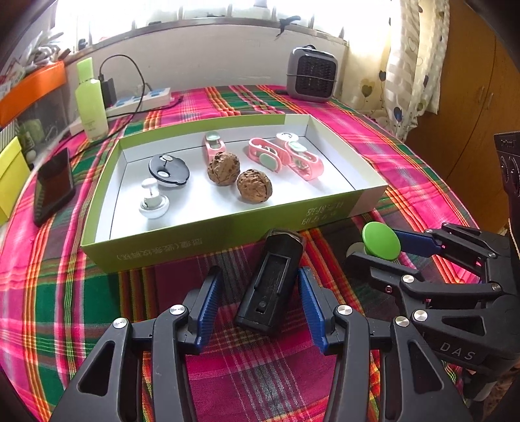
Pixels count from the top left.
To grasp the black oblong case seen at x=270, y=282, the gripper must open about 0.9 inches.
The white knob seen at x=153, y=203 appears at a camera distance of 5.4 inches.
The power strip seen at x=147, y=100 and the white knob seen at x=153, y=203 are 12.7 inches apart.
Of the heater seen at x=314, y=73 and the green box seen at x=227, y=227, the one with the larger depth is the heater.
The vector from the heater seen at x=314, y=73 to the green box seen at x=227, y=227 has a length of 16.8 inches.
